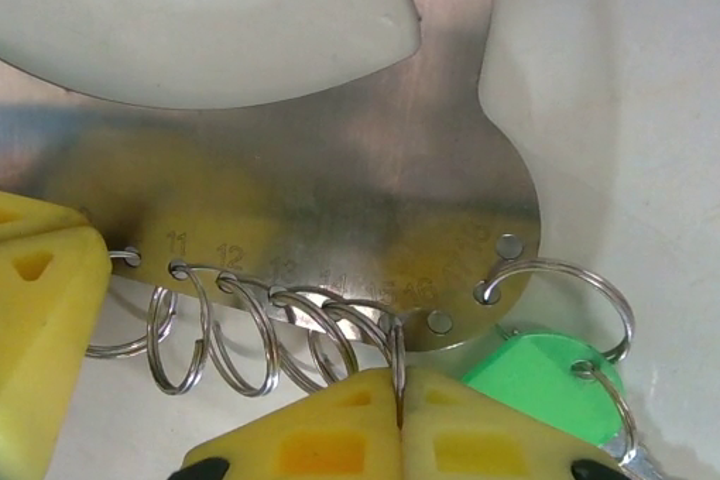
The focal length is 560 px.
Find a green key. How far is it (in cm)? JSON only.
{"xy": [528, 376], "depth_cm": 9.0}
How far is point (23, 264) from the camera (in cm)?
8.3
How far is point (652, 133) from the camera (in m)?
0.081
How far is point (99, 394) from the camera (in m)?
0.124
